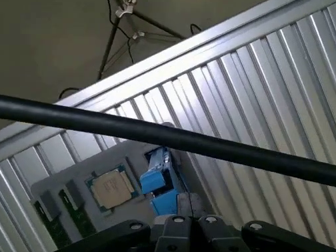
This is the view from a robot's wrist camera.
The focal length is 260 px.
Query: What's the camera depth reading for the bare floor seen at (x=22, y=9)? Answer in cm.
Result: Roughly 115.8 centimeters from the viewpoint.
Query: Find the real distance, not the image one, between pixel (x=99, y=49) and the bare floor seen at (x=22, y=9). Answer in cm.
Result: Approximately 38.4 centimeters.
Query: Less than 20 centimeters between the lens and pixel (x=67, y=154)? Return a boolean.
Result: False
Query: How do pixel (x=87, y=187) and pixel (x=168, y=160) compare, which is closer to the camera?
Result: Going with pixel (x=168, y=160).
Query: Now find how far pixel (x=255, y=84) is from pixel (x=67, y=154). Answer in cm.
Result: 25.8 centimeters
Query: Find the depth of pixel (x=99, y=49). Answer in cm.
Result: Close to 115.5 centimeters.
Query: Distance of pixel (x=168, y=160) relative to pixel (x=87, y=187)? Answer in cm.
Result: Looks like 15.4 centimeters.
